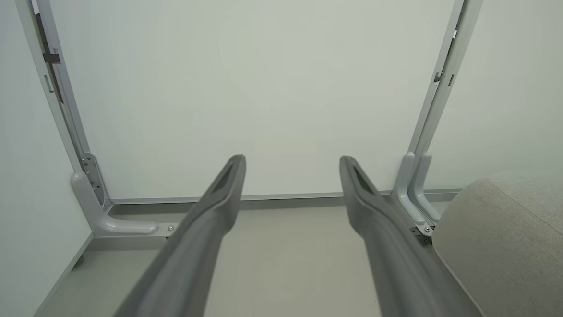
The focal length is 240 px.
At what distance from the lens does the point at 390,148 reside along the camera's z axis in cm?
74.7

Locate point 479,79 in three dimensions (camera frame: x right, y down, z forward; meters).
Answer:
(0.599, -0.237, 0.669)

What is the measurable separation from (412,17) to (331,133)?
362 millimetres

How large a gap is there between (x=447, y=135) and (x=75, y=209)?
1.06m

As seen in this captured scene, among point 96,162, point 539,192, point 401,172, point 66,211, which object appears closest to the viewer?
point 539,192

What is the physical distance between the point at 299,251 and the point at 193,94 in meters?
0.52

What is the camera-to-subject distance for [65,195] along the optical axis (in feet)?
1.61

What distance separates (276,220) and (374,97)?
19.06 inches

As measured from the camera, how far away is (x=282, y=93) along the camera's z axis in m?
0.61

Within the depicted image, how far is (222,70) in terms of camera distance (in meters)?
0.56

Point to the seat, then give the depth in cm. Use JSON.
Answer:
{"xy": [515, 233], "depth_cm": 39.1}

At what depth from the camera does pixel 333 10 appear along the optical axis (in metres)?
0.53

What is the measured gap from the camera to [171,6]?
0.49m

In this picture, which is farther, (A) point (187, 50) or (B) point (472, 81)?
(B) point (472, 81)

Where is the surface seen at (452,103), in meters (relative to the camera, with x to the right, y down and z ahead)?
(0.531, -0.168, 0.699)

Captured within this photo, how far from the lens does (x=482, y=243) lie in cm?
44.5

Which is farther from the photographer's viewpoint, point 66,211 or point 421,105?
point 421,105

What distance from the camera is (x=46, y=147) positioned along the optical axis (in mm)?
435
